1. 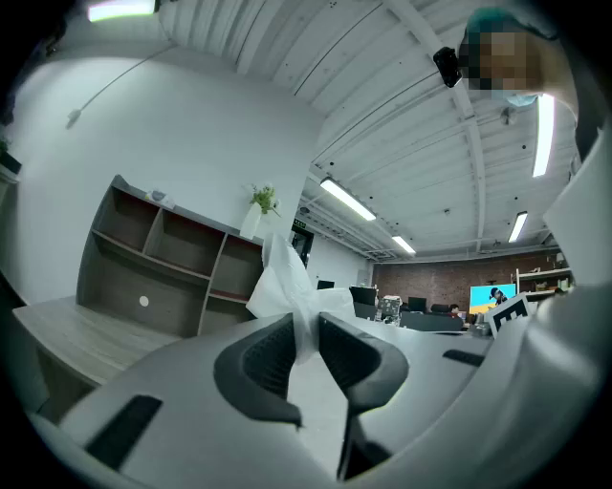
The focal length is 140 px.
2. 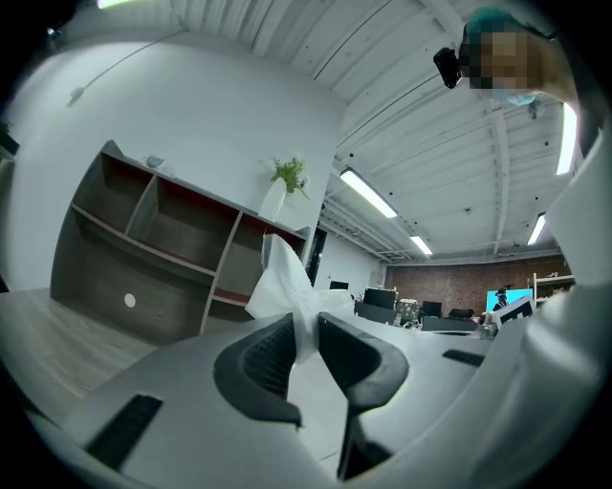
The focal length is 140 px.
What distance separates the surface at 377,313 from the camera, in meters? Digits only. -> 2.03
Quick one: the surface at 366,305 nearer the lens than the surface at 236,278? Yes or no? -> No
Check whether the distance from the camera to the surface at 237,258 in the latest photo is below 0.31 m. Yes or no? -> No
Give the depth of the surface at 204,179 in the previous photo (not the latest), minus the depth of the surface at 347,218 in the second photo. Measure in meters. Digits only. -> -2.59
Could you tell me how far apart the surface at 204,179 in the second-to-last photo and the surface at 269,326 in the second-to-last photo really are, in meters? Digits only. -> 0.87
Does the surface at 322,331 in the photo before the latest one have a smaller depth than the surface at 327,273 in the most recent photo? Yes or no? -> Yes
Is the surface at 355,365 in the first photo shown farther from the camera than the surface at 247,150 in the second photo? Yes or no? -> No
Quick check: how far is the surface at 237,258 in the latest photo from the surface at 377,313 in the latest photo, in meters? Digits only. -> 2.30
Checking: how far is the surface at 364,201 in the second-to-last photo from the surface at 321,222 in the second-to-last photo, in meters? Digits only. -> 1.52
